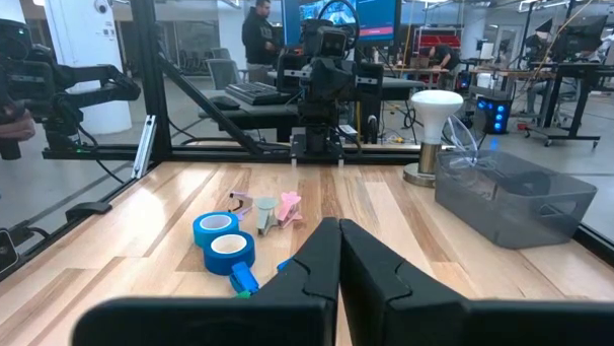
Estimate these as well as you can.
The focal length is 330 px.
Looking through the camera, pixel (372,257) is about 3 inches away.
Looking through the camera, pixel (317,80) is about 22 inches away.
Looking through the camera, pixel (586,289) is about 15 inches away.
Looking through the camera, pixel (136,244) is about 17 inches away.
